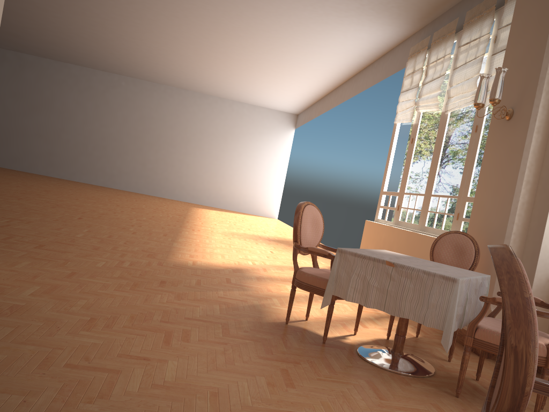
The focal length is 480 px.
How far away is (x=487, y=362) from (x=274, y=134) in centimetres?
1484

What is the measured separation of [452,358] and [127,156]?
15.4 meters

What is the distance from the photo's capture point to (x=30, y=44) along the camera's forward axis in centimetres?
1465

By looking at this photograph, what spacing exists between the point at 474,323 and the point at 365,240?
497 cm

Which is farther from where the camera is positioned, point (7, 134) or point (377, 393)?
point (7, 134)

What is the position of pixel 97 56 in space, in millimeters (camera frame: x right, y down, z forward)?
(-5369, -4731, 14450)

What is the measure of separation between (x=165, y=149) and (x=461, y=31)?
42.1 ft

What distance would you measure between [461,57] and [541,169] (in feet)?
9.08

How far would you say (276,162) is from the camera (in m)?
17.9

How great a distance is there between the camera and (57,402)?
1.82 meters

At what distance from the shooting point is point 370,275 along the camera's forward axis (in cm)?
291

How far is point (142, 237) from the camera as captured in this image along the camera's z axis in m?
6.55

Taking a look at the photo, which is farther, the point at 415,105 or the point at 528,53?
the point at 415,105

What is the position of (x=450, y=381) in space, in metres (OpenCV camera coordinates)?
(1.10, 1.06, 2.97)

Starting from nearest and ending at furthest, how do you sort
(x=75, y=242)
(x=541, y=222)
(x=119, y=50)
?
1. (x=541, y=222)
2. (x=75, y=242)
3. (x=119, y=50)

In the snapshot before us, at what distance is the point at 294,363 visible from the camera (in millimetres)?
2742

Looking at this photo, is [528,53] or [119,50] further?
[119,50]

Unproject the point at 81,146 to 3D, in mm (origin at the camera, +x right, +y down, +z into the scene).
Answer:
(-6820, -2301, 16822)

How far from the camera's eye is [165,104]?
17.1 meters

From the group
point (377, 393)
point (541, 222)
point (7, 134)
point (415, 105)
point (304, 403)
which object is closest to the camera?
point (304, 403)

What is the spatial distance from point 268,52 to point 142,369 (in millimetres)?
9398

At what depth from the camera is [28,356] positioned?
2164mm

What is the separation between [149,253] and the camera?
5406 millimetres
